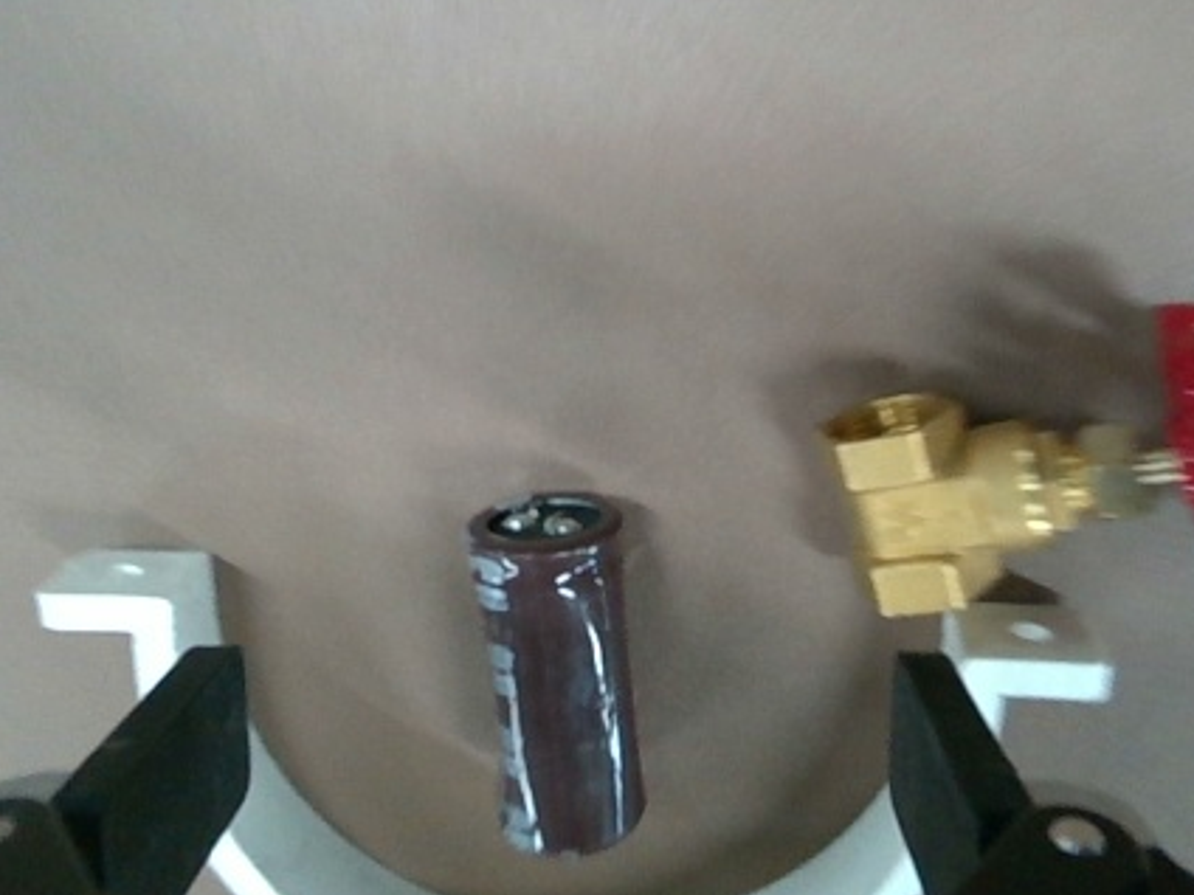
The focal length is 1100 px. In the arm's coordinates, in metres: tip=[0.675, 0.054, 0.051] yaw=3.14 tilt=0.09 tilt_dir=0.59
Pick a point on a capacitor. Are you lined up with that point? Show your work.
Capacitor: pixel (558, 674)
Going straight down, the gripper lands at: (592, 621)
Gap right in the image ≈ -0.006 m
Gap up in the image ≈ -0.009 m
Image right, in the arm's axes = (cos(yaw), sin(yaw)) = (cos(3.14), sin(3.14)) = (-1.000, 0.002)
Image up, in the arm's axes = (-sin(yaw), cos(yaw)) = (-0.002, -1.000)
Move = gap right · image right + gap up · image up = -0.006 · (-1.000, 0.002) + (-0.009) · (-0.002, -1.000) = (0.006, 0.009) m
New position = tip + move = (0.675, 0.054) + (0.006, 0.009) = (0.681, 0.063) m
Length of the move = √(0.006² + 0.009²) = 0.011 m
Lined up (within 0.02 m)? 0.011 < 0.02, so yes
